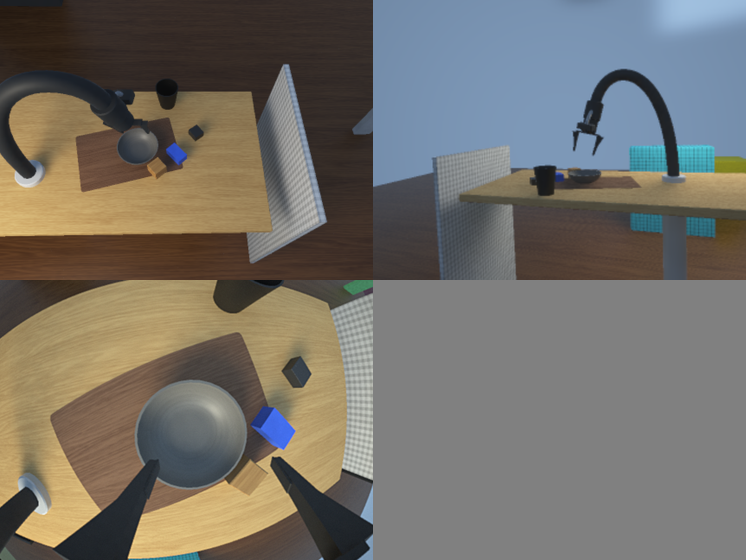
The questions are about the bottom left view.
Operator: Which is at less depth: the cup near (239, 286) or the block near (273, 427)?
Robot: the cup
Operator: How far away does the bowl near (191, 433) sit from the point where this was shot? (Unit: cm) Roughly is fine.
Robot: 22 centimeters
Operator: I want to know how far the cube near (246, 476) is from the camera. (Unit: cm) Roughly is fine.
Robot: 20 centimeters
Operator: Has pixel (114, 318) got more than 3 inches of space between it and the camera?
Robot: yep
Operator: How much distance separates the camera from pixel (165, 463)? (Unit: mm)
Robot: 212 millimeters
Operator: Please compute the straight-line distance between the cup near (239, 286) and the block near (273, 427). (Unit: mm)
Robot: 195 millimeters
